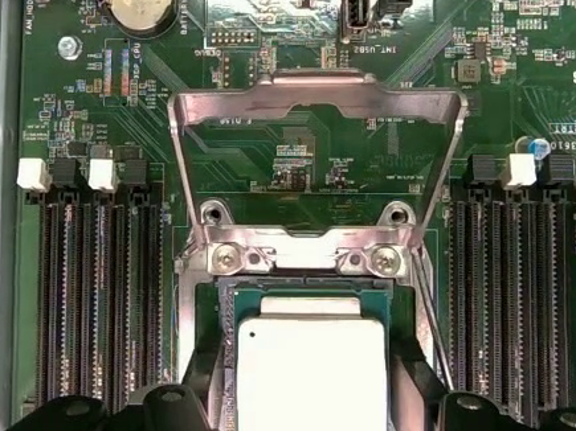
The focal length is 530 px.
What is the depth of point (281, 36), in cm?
16.3
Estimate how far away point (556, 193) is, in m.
0.143
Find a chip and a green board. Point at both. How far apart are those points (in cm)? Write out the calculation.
Chip: at (309, 382), depth ≈ 14.4 cm
Green board: at (256, 19), depth ≈ 16.3 cm
Difference across the image ≈ 10.6 cm
Depth difference = 16.3 − 14.4 = 1.9 cm
Distance = √(difference across the image² + depth difference²) = √(10.6² + 1.9²) = 10.8 cm
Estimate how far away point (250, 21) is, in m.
0.164
